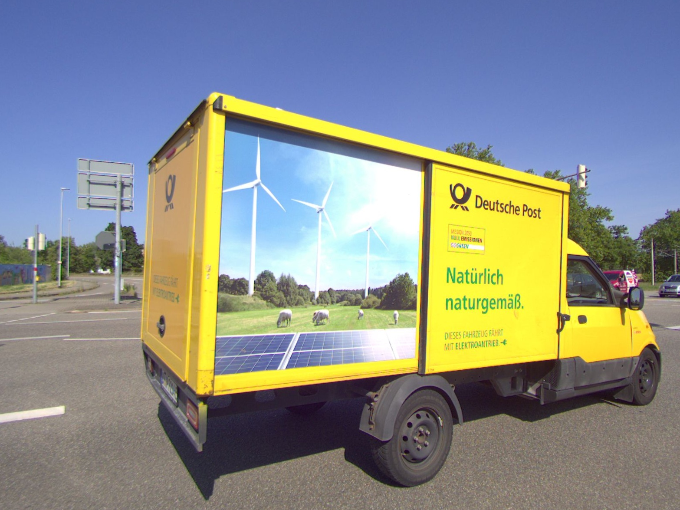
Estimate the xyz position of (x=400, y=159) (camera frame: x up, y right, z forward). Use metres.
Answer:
(0.60, 0.39, 2.80)

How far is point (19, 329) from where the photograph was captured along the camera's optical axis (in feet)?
28.7

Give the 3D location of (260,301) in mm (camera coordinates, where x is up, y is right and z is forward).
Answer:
(-245, -431, 2296)

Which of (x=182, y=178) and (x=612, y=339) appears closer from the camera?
(x=182, y=178)

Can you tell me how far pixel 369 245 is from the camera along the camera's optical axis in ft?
8.77

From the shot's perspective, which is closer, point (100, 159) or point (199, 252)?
point (100, 159)

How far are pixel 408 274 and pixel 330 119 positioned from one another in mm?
1080

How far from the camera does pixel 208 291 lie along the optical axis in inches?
84.0

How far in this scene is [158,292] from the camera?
2004 millimetres

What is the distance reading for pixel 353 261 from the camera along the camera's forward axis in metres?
2.57

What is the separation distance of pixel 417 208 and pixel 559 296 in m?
2.72

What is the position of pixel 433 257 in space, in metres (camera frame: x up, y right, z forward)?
(-0.01, 0.65, 2.99)

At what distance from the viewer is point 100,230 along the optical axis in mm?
1884

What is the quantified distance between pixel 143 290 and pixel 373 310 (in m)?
1.36

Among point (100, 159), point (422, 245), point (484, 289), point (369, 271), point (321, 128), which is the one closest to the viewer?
point (100, 159)

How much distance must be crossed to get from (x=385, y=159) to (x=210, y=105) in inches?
44.7

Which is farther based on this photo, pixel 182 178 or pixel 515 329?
pixel 515 329

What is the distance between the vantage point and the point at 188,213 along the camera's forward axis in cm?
211

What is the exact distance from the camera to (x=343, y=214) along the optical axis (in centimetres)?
263

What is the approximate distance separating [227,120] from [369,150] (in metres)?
0.90

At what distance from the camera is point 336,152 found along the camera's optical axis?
2.58 m

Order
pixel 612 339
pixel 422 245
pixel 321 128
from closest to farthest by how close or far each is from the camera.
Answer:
1. pixel 321 128
2. pixel 422 245
3. pixel 612 339

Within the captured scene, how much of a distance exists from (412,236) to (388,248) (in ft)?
0.76
